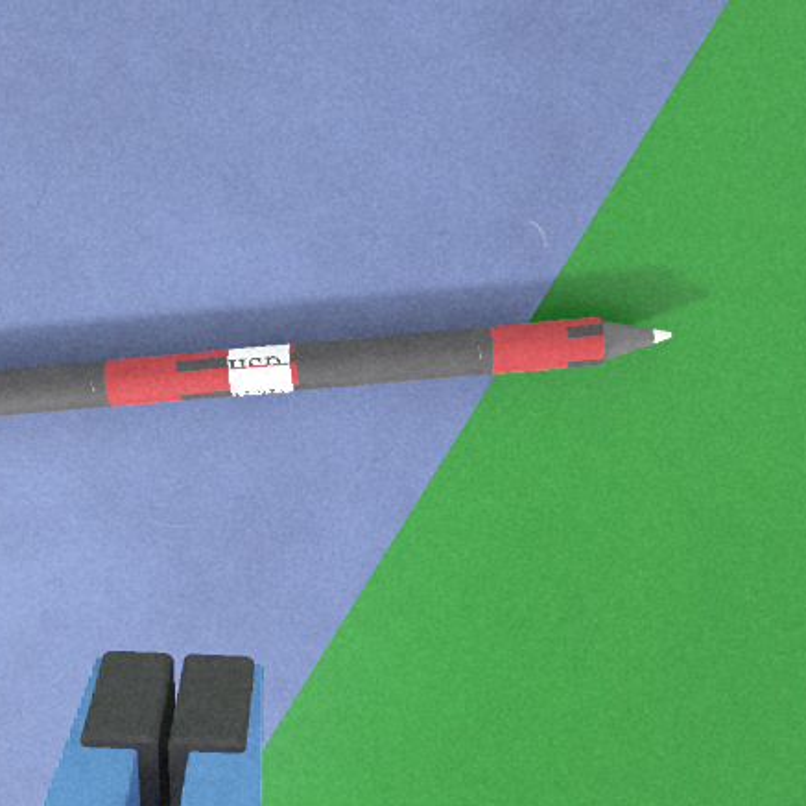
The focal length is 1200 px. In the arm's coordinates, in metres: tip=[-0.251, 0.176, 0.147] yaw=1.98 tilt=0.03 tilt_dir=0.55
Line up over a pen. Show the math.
Pen: pixel (264, 369)
Going straight down, the gripper lands at: (236, 371)
Error right in the image ≈ 0.005 m
Error up in the image ≈ 0.001 m
Image right, in the arm's axes = (cos(yaw), sin(yaw)) = (cos(1.98), sin(1.98)) = (-0.398, 0.917)
Image up, in the arm's axes = (-sin(yaw), cos(yaw)) = (-0.917, -0.398)
Move = error right × image right + error up × image up = 0.005 × (-0.398, 0.917) + 0.001 × (-0.917, -0.398) = (-0.003, 0.004) m
Goal = tip + move = (-0.251, 0.176) + (-0.003, 0.004) = (-0.254, 0.180) m
Distance to move = √((-0.003)² + 0.004²) = 0.005 m
Lined up already (within 0.02 m)? 0.005 < 0.02, so yes
